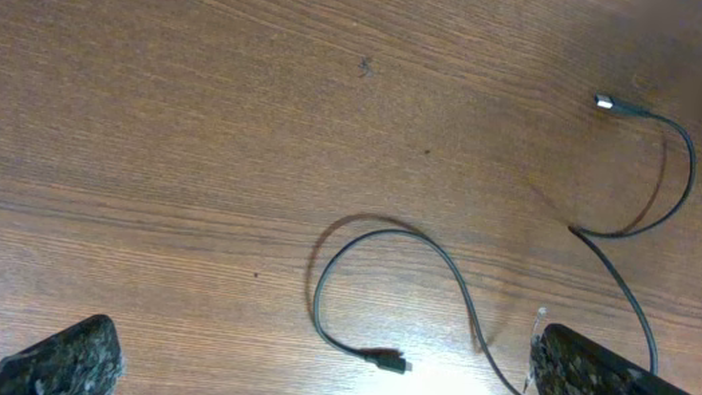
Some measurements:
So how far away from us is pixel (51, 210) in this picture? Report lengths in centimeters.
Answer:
~28.5 cm.
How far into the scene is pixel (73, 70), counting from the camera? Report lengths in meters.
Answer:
~0.280 m.
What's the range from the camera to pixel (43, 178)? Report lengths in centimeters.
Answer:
~28.1 cm.
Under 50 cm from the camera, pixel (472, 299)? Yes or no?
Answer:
Yes.
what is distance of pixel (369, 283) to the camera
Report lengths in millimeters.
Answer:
~357 mm.
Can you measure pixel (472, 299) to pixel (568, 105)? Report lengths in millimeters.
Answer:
~195 mm.
